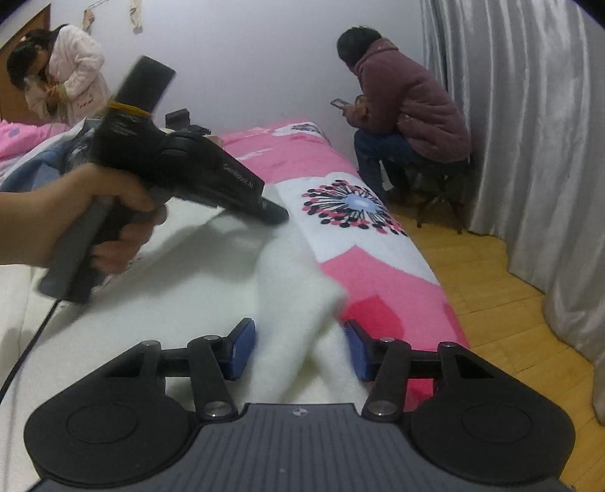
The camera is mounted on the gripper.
### Tell me how far it is between the spot at pixel column 489, row 243 and the spot at pixel column 314, row 455. Use centimeters.
around 138.6 centimeters

### As seen in the photo, which lies farther from the camera: the spot at pixel column 314, row 455 or the spot at pixel column 244, row 51?
the spot at pixel column 244, row 51

### What distance is the spot at pixel column 313, row 382 from the camera at in centimeters?
around 12.5 centimeters

### How far does the camera sit from the spot at pixel column 382, row 159 in centimeters?
around 113.4 centimeters

### Along the viewing direction, how far away is the spot at pixel column 489, row 243 in centimeters?
around 111.0 centimeters

### Check: the spot at pixel column 295, row 142 nearer than 30 centimeters to camera? True or false?
false

